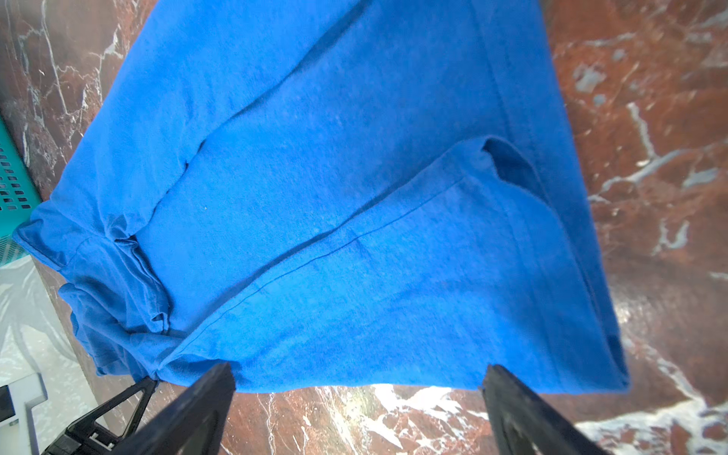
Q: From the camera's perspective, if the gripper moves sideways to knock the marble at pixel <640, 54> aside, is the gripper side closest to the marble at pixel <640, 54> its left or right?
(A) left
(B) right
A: (B)
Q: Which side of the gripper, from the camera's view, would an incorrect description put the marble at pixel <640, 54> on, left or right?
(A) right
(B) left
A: (B)
